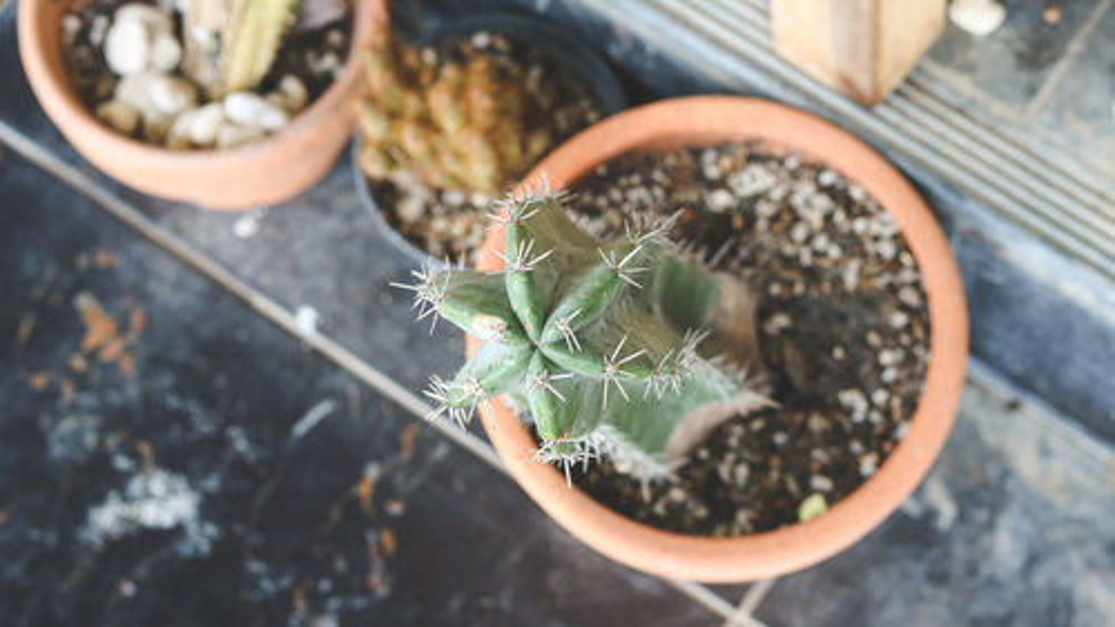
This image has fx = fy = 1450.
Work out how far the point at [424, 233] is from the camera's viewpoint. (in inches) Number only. 23
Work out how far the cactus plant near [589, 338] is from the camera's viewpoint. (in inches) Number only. 16
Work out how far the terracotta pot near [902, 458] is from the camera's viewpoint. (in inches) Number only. 19
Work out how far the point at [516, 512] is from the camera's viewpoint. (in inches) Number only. 24
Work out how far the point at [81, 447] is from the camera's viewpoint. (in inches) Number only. 25
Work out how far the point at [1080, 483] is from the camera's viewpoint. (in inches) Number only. 24
